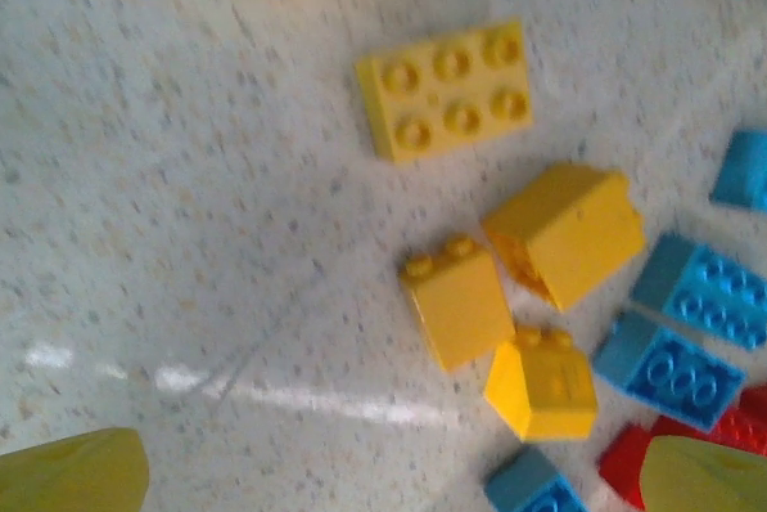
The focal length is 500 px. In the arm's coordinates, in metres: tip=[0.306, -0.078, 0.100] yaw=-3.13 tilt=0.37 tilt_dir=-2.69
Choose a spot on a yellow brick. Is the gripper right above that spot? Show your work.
Yellow brick: at (452, 288)
Spot straight below the gripper: (308, 296)
Error right in the image: about 0.047 m
Error up in the image: about 0.003 m
Image right, in the arm's axes = (cos(yaw), sin(yaw)) = (cos(-3.13), sin(-3.13)) = (-1.000, -0.012)
Image up, in the arm's axes = (-sin(yaw), cos(yaw)) = (0.012, -1.000)
Move = error right * image right + error up * image up = 0.047 * (-1.000, -0.012) + 0.003 * (0.012, -1.000) = (-0.047, -0.004) m
New position = tip + move = (0.306, -0.078) + (-0.047, -0.004) = (0.259, -0.082) m
Length of the move = sqrt((-0.047)^2 + (-0.004)^2) = 0.047 m
Lined up (within 0.02 m)? 0.047 >= 0.02, so no
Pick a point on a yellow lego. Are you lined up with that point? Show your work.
Yellow lego: at (446, 93)
Spot straight below the gripper: (308, 296)
Error right in the image: about 0.041 m
Error up in the image: about 0.067 m
Image right, in the arm's axes = (cos(yaw), sin(yaw)) = (cos(-3.13), sin(-3.13)) = (-1.000, -0.012)
Image up, in the arm's axes = (-sin(yaw), cos(yaw)) = (0.012, -1.000)
Move = error right * image right + error up * image up = 0.041 * (-1.000, -0.012) + 0.067 * (0.012, -1.000) = (-0.040, -0.067) m
New position = tip + move = (0.306, -0.078) + (-0.040, -0.067) = (0.266, -0.145) m
Length of the move = sqrt((-0.040)^2 + (-0.067)^2) = 0.078 m
Lined up (within 0.02 m)? 0.078 >= 0.02, so no
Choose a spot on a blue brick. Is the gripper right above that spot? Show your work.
Blue brick: at (535, 501)
Spot straight below the gripper: (308, 296)
Error right in the image: about 0.089 m
Error up in the image: about -0.097 m
Image right, in the arm's axes = (cos(yaw), sin(yaw)) = (cos(-3.13), sin(-3.13)) = (-1.000, -0.012)
Image up, in the arm's axes = (-sin(yaw), cos(yaw)) = (0.012, -1.000)
Move = error right * image right + error up * image up = 0.089 * (-1.000, -0.012) + (-0.097) * (0.012, -1.000) = (-0.090, 0.096) m
New position = tip + move = (0.306, -0.078) + (-0.090, 0.096) = (0.216, 0.018) m
Length of the move = sqrt((-0.090)^2 + 0.096^2) = 0.132 m
Lined up (within 0.02 m)? 0.132 >= 0.02, so no
